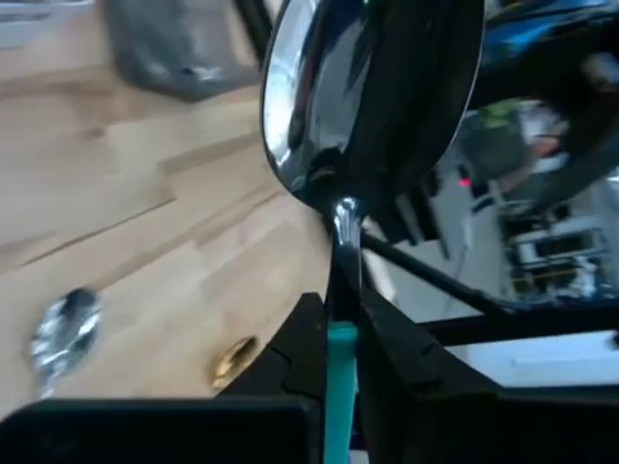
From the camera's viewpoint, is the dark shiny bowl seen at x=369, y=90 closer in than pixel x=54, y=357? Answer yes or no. yes
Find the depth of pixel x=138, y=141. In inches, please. roughly 16.1 in
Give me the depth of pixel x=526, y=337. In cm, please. roughly 61.9 cm
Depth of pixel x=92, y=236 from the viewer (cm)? roughly 34.4 cm
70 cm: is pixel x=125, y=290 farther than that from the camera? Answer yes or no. no
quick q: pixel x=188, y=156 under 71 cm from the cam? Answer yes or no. yes
